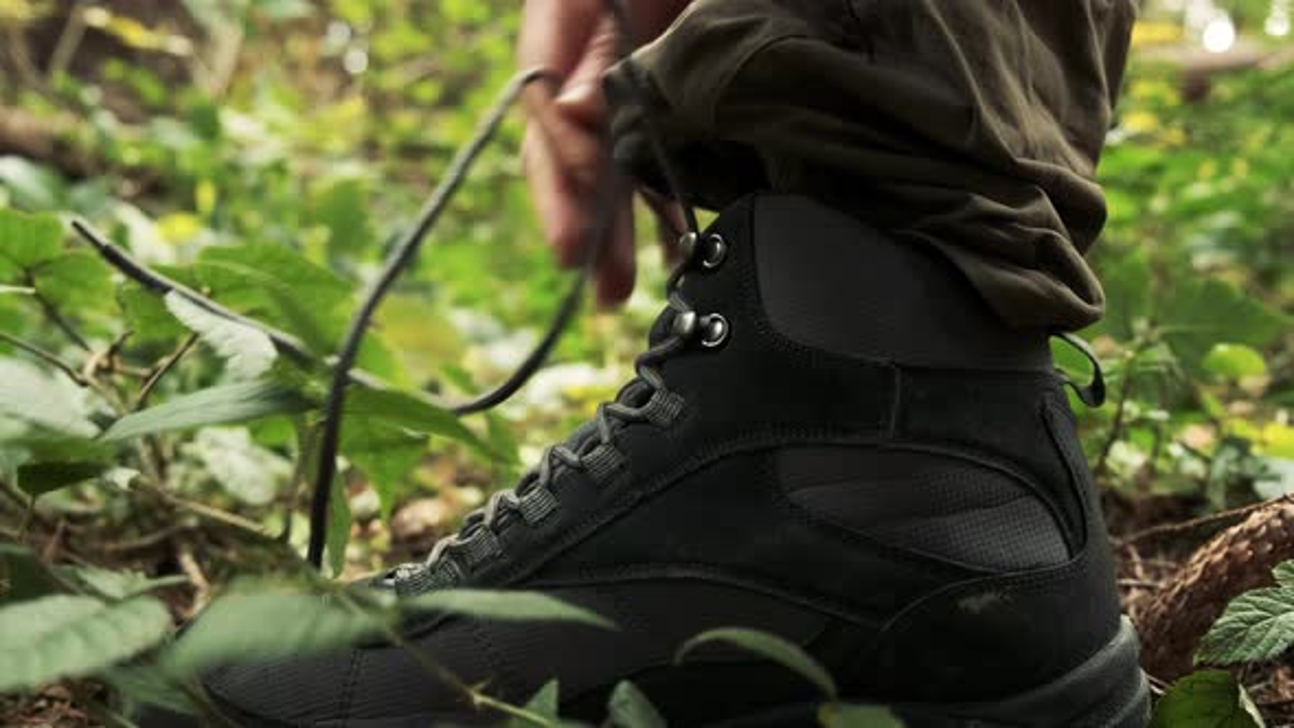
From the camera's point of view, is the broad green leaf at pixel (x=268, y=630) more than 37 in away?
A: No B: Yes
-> A
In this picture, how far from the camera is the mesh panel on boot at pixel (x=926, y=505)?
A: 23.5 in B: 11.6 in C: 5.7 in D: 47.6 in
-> A
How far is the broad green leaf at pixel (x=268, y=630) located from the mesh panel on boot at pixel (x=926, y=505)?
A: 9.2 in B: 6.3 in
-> A
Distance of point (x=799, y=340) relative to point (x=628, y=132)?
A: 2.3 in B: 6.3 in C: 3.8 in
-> C
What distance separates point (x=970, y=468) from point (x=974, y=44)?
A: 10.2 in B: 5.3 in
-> B
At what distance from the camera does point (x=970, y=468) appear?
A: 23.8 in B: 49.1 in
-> A
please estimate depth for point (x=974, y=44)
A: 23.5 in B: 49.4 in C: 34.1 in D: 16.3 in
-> A
